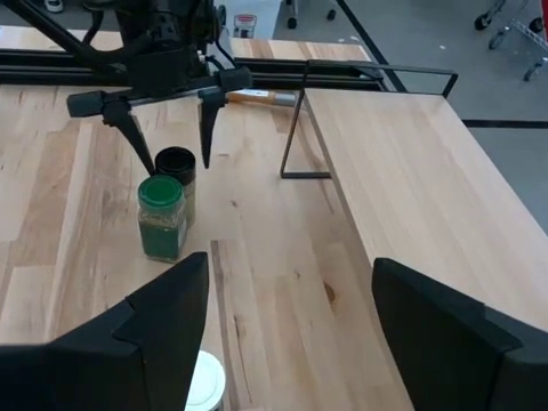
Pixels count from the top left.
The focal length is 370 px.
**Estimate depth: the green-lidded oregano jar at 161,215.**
~36.8 centimetres

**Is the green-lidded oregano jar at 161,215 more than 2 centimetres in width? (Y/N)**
Y

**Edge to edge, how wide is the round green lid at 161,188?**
~4.3 centimetres

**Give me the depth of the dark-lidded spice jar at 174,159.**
~40.7 centimetres

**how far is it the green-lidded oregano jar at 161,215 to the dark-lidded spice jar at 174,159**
~7.2 centimetres

